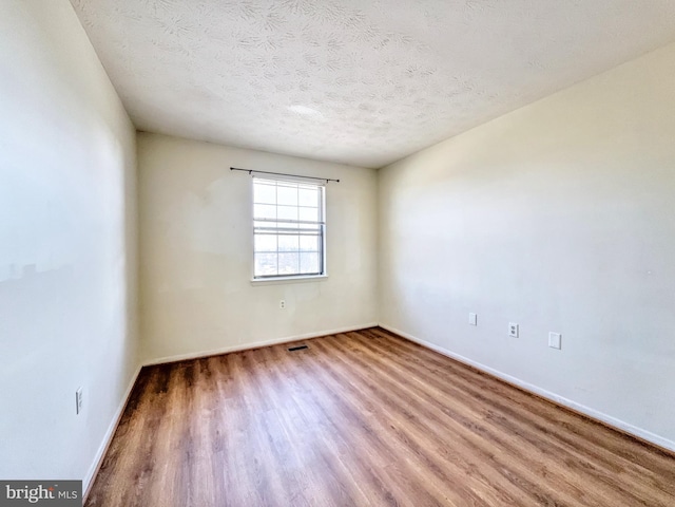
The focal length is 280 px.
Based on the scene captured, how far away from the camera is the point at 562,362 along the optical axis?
220 cm

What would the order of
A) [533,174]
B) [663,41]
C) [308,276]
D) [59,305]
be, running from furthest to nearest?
[308,276], [533,174], [663,41], [59,305]

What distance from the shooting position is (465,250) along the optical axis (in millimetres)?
2990

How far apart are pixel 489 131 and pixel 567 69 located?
82 centimetres

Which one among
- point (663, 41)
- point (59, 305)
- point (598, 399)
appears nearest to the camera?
point (59, 305)

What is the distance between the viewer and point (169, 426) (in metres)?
1.94

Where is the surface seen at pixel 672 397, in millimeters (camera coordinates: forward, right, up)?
(1692, 2058, -885)

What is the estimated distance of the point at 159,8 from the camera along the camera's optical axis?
4.60ft

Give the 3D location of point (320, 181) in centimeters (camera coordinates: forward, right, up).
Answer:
(387, -24, 102)

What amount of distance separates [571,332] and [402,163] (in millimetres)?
2695

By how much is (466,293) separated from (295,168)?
261cm

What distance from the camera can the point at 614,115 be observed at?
75.2 inches

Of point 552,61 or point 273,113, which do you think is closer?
point 552,61

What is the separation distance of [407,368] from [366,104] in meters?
2.57

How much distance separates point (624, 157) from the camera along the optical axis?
1872mm

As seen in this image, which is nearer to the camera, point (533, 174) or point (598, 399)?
point (598, 399)

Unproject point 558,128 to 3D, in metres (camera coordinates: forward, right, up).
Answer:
(2.20, 1.76, 1.00)

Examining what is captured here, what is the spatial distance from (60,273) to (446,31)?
231 centimetres

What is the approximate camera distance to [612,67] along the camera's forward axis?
1.88 meters

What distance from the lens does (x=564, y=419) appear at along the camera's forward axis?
1992mm

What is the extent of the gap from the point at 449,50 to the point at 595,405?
267cm

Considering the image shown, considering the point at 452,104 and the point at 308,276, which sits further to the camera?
the point at 308,276

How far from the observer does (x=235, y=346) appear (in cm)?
335
